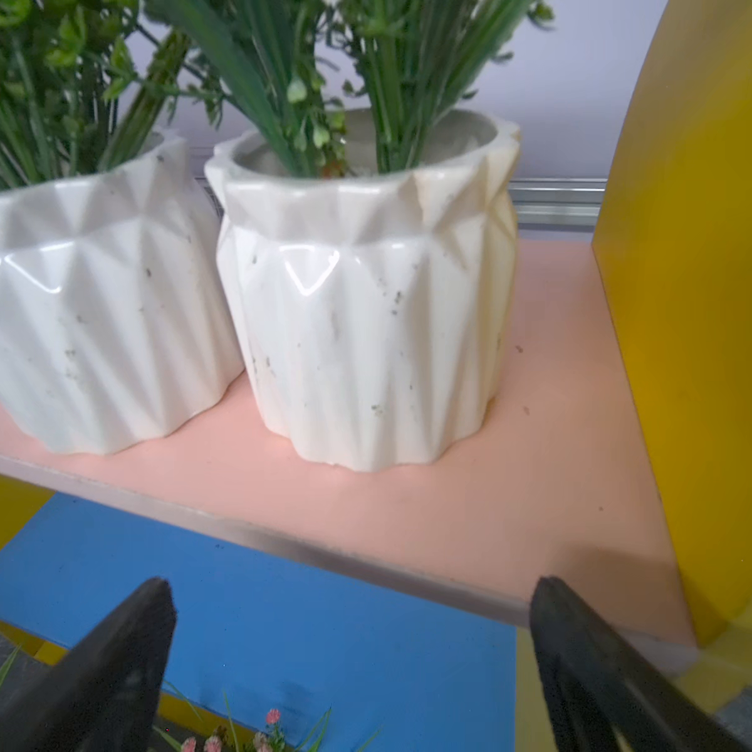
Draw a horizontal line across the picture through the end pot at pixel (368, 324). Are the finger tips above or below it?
below
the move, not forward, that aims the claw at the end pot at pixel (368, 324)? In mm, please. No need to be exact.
right by 4, up by 49
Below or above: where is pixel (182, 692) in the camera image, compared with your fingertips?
below
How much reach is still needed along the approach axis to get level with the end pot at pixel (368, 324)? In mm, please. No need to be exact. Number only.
37
